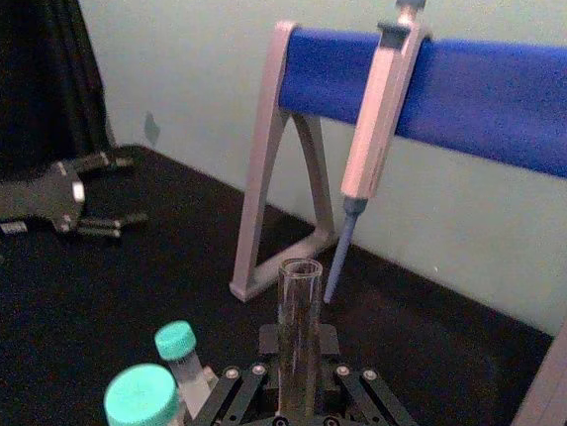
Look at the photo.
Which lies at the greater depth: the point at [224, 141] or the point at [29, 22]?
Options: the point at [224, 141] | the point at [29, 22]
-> the point at [29, 22]
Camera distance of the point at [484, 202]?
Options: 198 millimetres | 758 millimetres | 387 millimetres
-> 387 millimetres
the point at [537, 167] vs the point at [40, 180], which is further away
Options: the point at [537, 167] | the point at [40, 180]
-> the point at [40, 180]
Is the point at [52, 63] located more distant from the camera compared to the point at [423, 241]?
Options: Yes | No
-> Yes
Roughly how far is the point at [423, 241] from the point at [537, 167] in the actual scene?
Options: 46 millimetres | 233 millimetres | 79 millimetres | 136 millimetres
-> 233 millimetres
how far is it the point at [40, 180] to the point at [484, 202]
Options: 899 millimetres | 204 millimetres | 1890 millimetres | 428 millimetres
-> 428 millimetres
